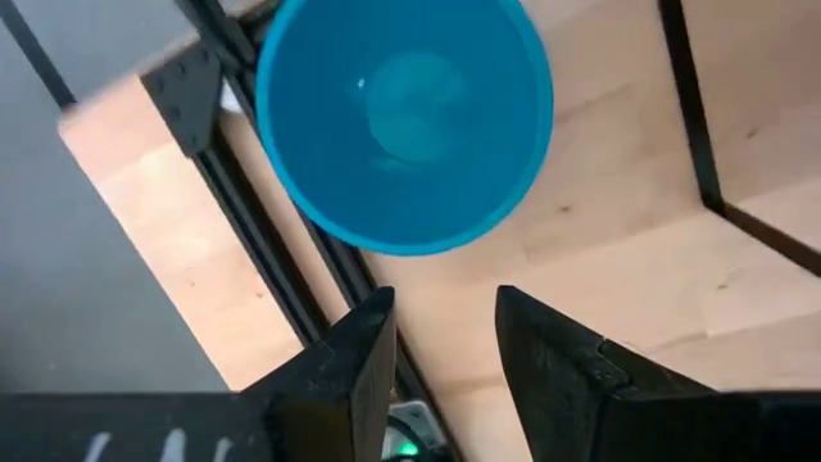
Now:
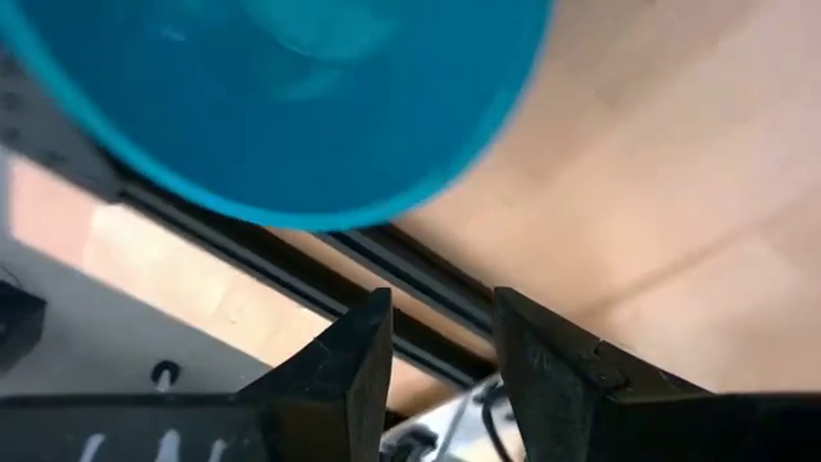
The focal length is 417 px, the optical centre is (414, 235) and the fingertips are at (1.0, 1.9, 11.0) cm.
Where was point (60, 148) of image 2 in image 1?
[184, 107]
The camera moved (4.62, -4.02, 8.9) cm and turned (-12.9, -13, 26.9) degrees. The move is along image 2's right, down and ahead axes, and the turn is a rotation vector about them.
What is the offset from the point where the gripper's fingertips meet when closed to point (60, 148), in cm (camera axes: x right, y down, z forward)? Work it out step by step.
Same point in image 1: (184, 107)
Lens distortion: small
Without the rotation = (184, 107) rotated by (12.9, 13, -26.9) degrees = (231, 116)
Shift in x = 231 - 60 = 171 px
Pixels from centre = 231 - 414 = -183 px
Depth = (focal length · move right - pixels from centre · move ahead) / shift = (417 · 4.62 - (-183) · 8.9) / 171 = (1926.54 - (-1628.7)) / 171 = 3555.24 / 171 = 20.8 cm
Right of the camera ≈ -17.9 cm
Down from the camera ≈ -4.4 cm
Offset = (right, down, depth) - fingertips = (-17.9, -4.4, 20.8) - (1.0, 1.9, 11.0) = (-18.9, -6.3, 9.8) cm
Would the fingertips close on that exact spot? no
